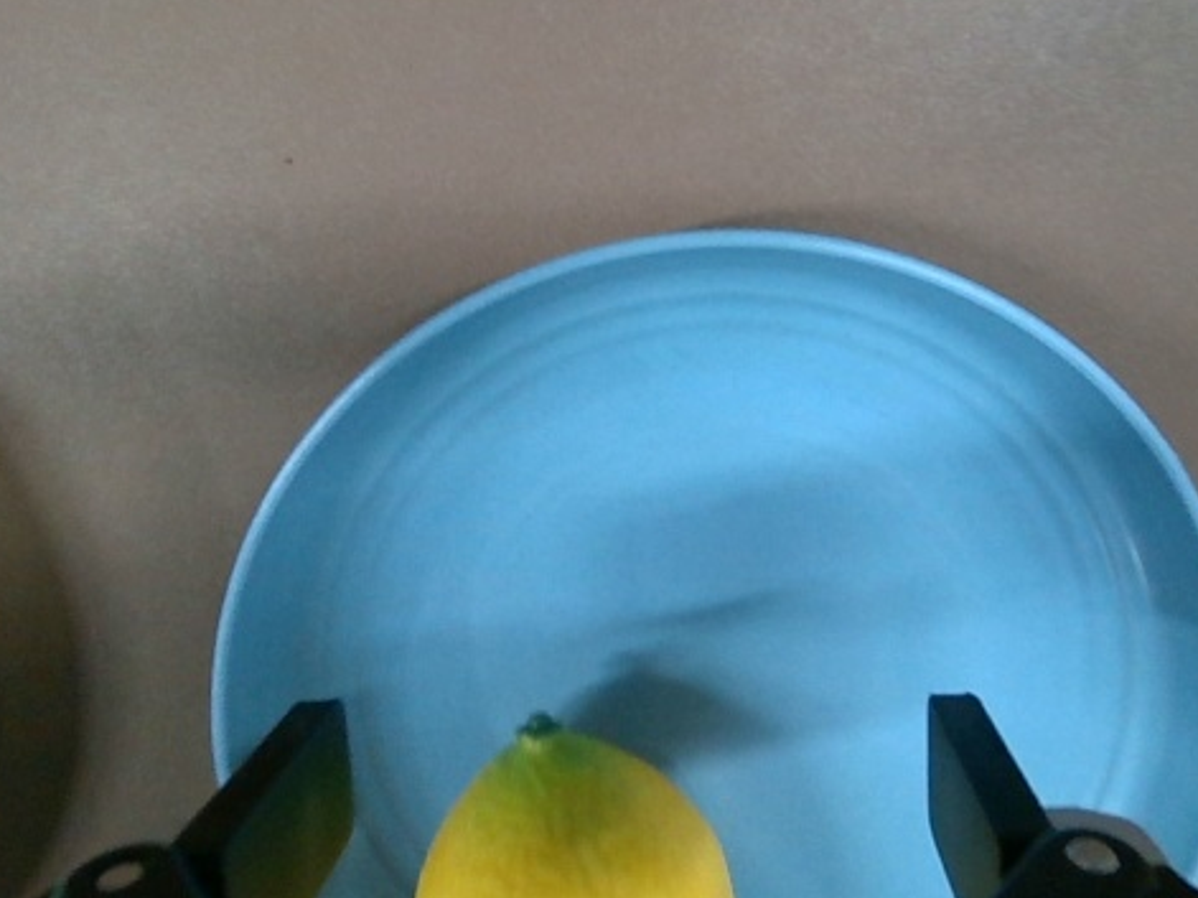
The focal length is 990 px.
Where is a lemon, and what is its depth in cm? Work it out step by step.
Location: (576, 858)
Endpoints: (436, 838), (716, 838)
Size in the image = 716 - 436 = 280 px
Real size ≈ 5.1 cm
Depth = focal length · real size / size in the image = 990 · 5.1 / 280 = 18.0 cm
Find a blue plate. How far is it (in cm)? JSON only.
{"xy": [904, 476], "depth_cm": 19.8}
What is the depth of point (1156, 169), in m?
0.192
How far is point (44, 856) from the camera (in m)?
0.222
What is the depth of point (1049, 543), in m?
0.198
